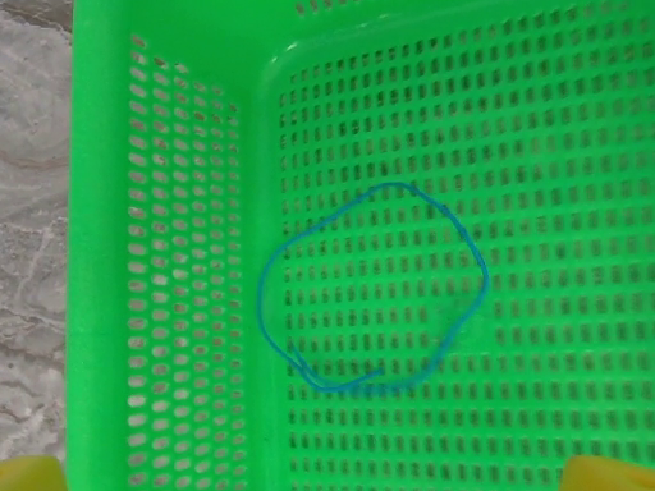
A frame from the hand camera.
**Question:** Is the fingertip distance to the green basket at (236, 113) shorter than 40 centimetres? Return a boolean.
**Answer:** True

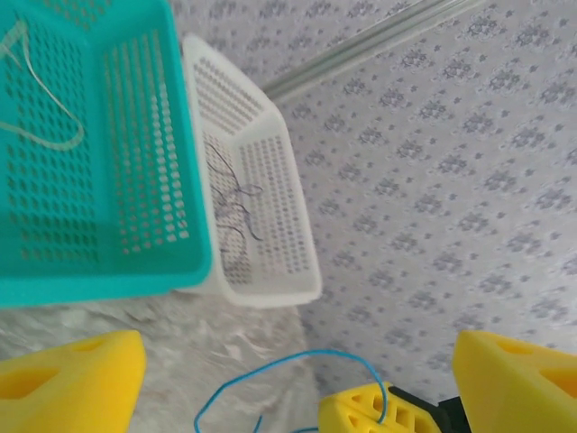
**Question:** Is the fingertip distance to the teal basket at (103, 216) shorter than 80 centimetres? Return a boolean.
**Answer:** True

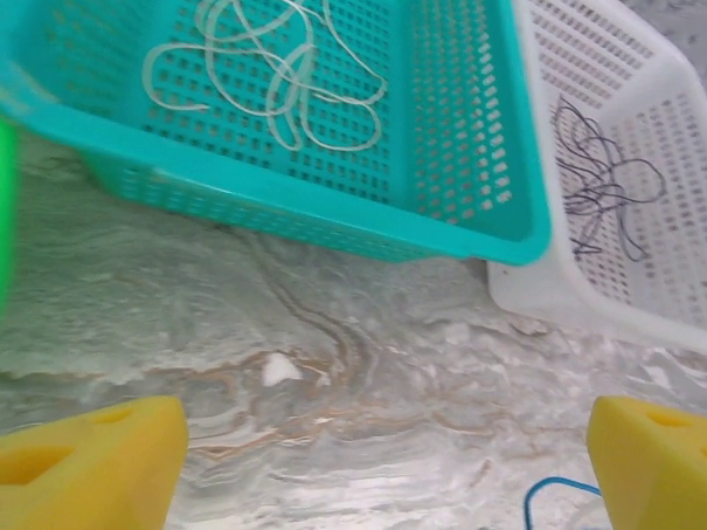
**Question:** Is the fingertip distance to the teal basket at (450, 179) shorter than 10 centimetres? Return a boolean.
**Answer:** False

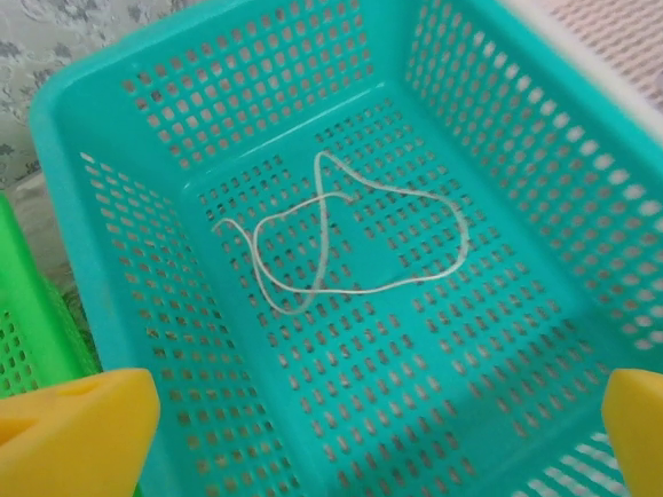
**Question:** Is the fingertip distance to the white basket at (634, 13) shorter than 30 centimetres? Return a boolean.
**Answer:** False

